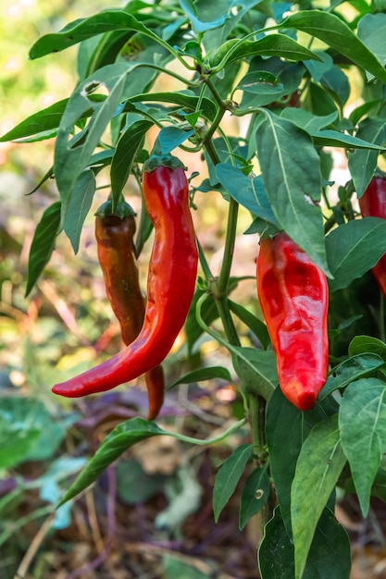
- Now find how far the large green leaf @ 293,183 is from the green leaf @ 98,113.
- It's about 9.8 centimetres.
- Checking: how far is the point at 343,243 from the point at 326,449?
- 14.4 centimetres
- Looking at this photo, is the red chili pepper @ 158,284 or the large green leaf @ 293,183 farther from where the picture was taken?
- The red chili pepper, it's more distant.
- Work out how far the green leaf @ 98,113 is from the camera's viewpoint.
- About 47.1 centimetres from the camera.
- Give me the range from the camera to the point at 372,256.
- I'd estimate 59.0 centimetres.
